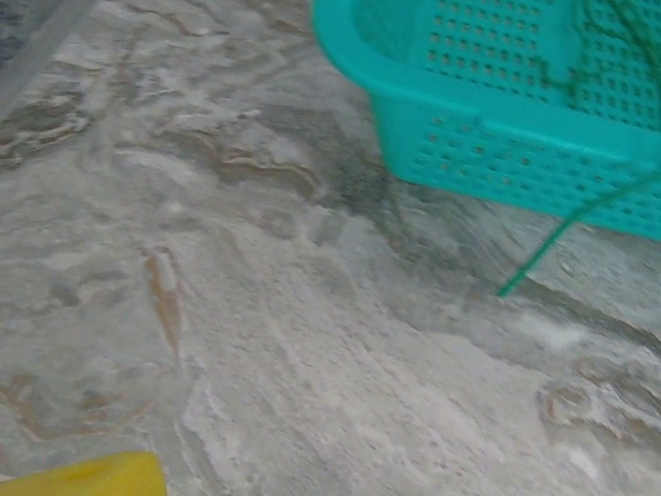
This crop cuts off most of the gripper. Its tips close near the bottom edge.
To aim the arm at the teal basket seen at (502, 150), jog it four centimetres right and three centimetres up.
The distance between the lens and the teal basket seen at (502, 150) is twenty-one centimetres.
